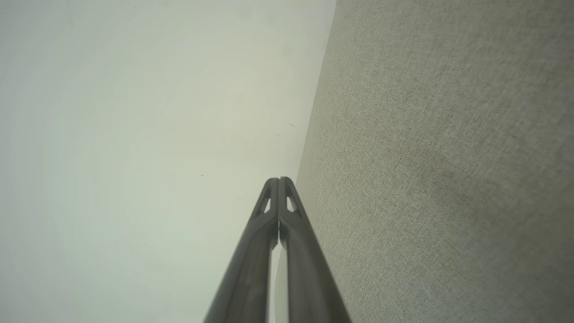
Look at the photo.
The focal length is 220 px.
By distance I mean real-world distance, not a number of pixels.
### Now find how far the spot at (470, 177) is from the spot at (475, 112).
3.9 centimetres.

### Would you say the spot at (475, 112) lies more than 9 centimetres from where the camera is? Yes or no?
Yes.

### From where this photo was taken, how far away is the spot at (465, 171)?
13.0 centimetres.

